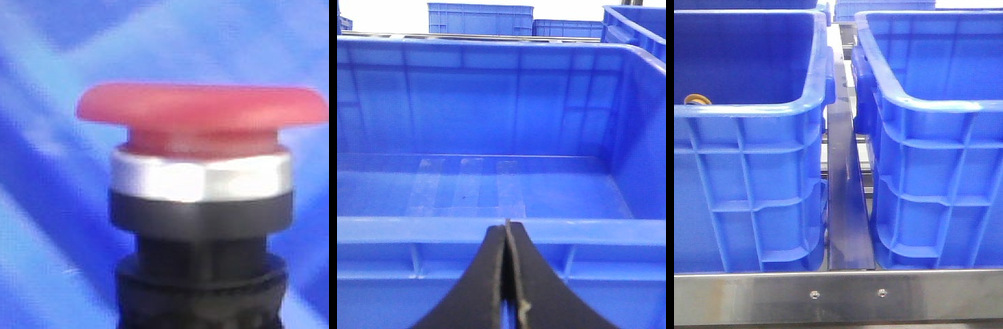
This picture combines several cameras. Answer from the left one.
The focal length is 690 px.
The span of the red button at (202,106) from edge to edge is 10 millimetres.
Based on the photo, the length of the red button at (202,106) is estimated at 37 millimetres.
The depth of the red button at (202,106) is 95 millimetres.
